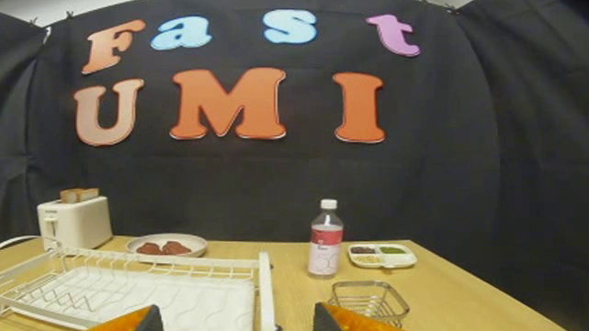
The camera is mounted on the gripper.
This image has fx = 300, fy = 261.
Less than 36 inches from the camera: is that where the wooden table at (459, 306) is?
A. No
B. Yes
B

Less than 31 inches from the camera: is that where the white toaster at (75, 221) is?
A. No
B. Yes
B

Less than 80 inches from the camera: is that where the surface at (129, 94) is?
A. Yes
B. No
A

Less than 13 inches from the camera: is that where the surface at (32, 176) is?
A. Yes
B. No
B

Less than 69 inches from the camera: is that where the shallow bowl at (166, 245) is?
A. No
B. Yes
B

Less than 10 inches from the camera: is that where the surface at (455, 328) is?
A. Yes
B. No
B

